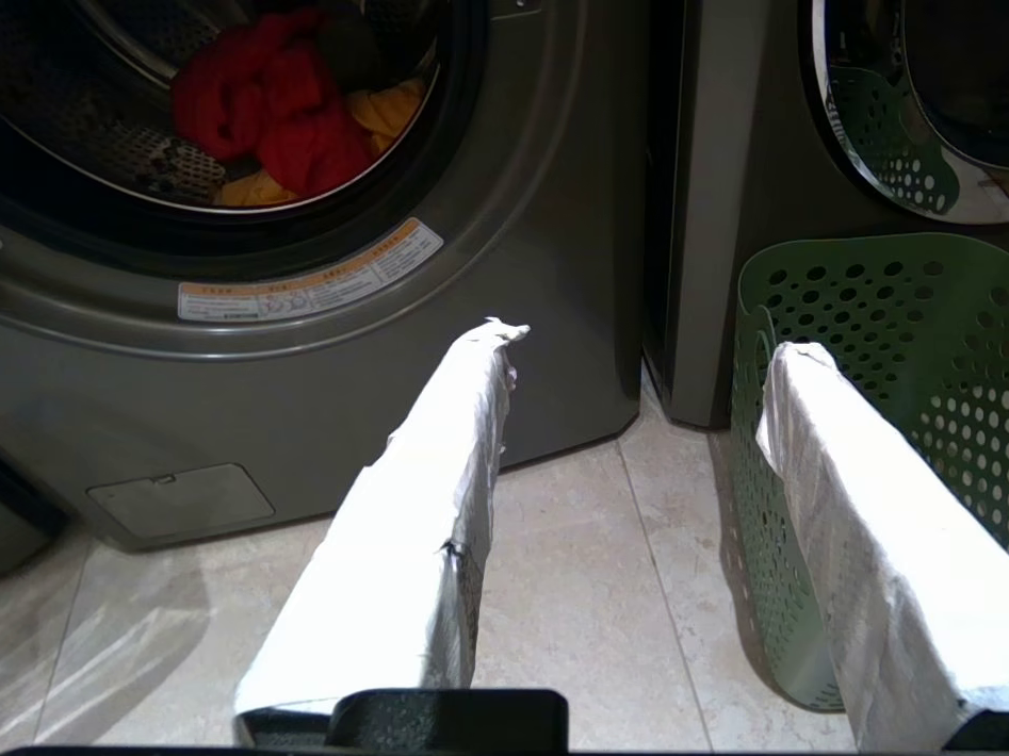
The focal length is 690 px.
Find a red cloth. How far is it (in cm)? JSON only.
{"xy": [256, 92], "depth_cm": 67.9}
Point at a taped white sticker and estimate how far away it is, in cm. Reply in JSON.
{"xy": [283, 299], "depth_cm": 62.4}
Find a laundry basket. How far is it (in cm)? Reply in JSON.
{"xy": [938, 321], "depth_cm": 71.5}
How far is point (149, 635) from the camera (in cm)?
77.2
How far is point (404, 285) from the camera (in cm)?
63.9
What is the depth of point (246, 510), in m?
0.786
